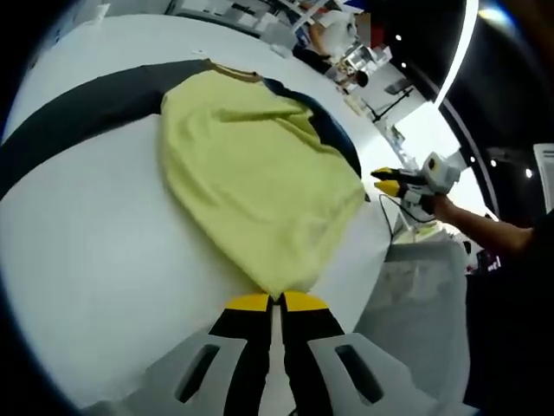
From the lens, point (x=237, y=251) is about 5.2 inches away.
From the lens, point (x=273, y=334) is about 4.9 inches away.
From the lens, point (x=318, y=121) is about 12.6 inches away.
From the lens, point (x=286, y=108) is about 11.1 inches away.
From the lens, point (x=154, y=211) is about 4.5 inches away.
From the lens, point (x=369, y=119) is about 62.7 inches away.
